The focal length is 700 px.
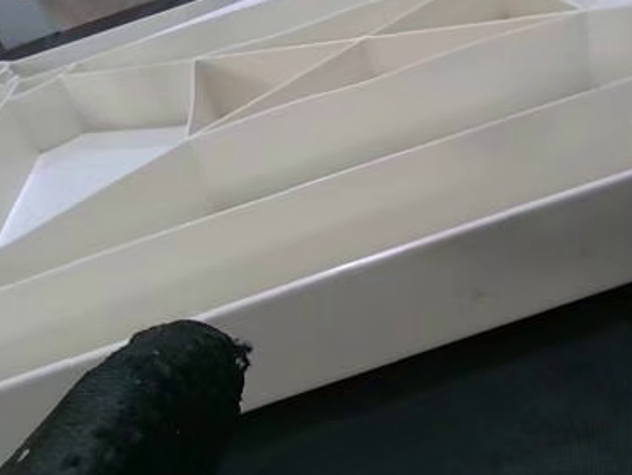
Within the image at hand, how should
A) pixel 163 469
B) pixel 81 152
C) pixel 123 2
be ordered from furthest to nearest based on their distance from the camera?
pixel 123 2 → pixel 81 152 → pixel 163 469

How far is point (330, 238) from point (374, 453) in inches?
2.26

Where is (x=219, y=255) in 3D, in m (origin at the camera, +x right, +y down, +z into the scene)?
(-0.024, 0.005, 0.186)

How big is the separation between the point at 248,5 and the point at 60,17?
2.534 feet

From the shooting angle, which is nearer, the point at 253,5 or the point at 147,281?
the point at 147,281

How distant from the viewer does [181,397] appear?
8.3 centimetres

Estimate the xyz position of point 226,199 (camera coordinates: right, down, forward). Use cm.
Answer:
(-3.1, -1.3, 25.7)

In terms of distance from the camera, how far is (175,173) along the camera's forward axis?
0.251 m

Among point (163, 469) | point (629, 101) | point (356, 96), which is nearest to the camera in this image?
point (163, 469)

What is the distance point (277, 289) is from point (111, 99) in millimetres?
248

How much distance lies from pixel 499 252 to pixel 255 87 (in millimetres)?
207

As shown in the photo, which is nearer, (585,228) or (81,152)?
(585,228)

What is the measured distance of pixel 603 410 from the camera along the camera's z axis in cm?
14.7

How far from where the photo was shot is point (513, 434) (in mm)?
150

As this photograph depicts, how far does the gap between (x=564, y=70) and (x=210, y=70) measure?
173 mm

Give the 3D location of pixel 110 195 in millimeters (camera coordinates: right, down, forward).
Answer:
(-65, -13, 237)

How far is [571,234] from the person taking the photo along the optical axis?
0.507ft

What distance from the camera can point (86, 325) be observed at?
0.190 m

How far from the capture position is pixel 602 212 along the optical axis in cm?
15.2

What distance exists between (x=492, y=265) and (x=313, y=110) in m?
0.117

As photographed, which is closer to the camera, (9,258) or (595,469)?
(595,469)

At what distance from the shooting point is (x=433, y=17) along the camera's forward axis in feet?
1.012

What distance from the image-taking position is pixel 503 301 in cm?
16.5
